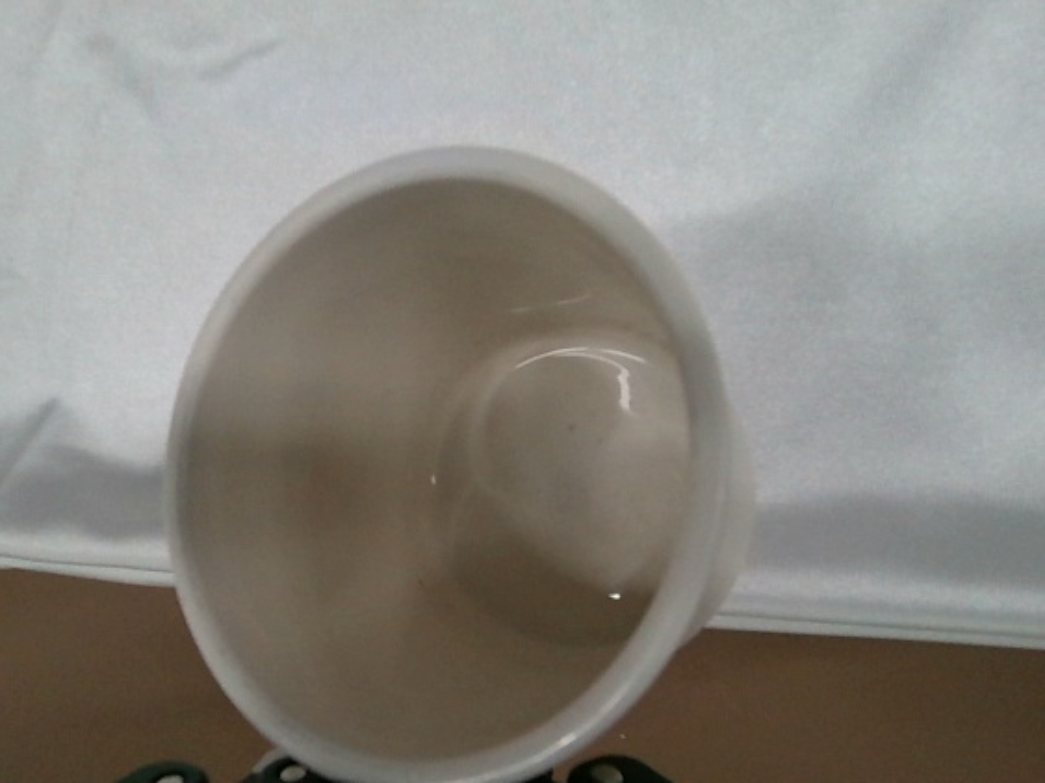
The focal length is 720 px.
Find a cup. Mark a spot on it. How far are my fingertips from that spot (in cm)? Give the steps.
Where the fingertips would meet: at (408, 709), depth ≈ 16.4 cm
Cup: at (461, 474), depth ≈ 18.6 cm
Forward = object depth - fingertip depth = 18.6 - 16.4 = 2.2 cm
Right of the fingertips ≈ 1.2 cm
Down from the fingertips ≈ -5.3 cm
Straight-line distance = √(forward² + right² + down²) = √(2.2² + 1.2² + (-5.3)²) = 5.9 cm
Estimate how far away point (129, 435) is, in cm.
24.0
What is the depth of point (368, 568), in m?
0.17
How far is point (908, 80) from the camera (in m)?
0.19
